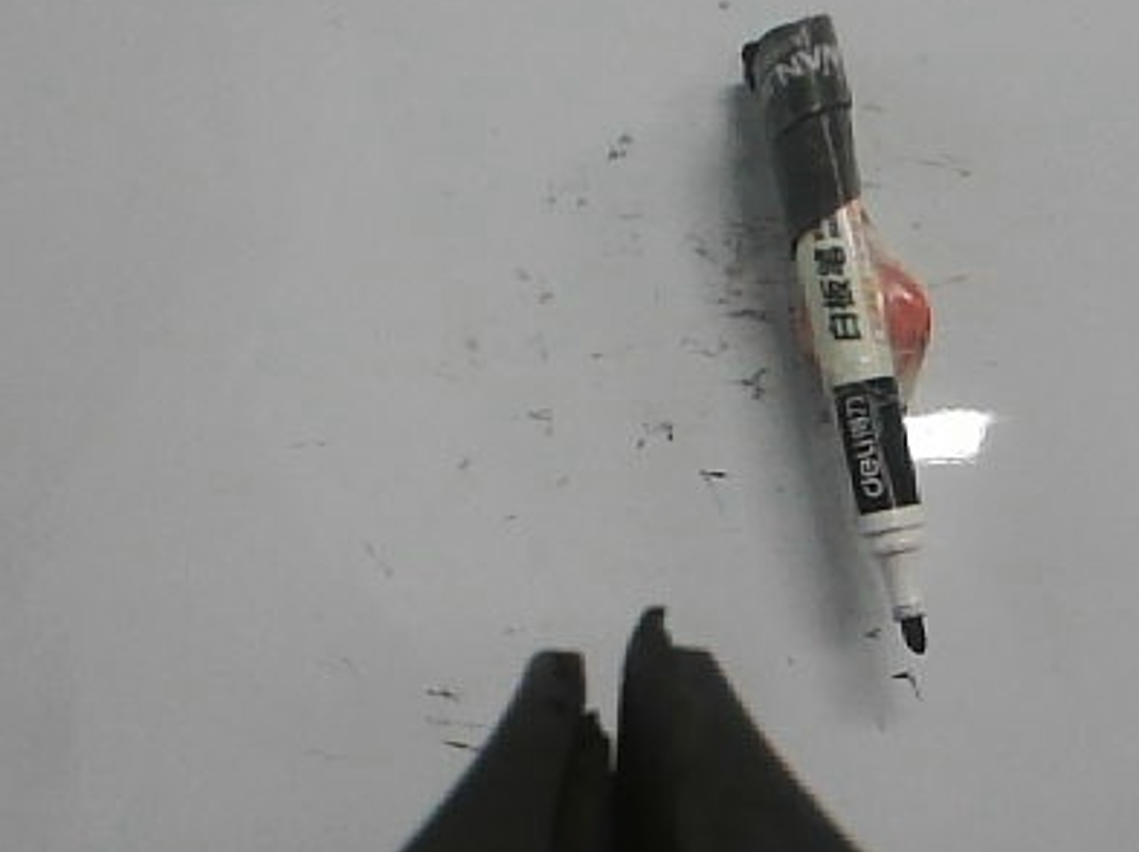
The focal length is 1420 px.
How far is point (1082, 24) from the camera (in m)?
0.326
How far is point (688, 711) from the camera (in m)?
0.106
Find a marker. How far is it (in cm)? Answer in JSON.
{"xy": [789, 65], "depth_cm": 30.3}
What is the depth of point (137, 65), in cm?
34.9
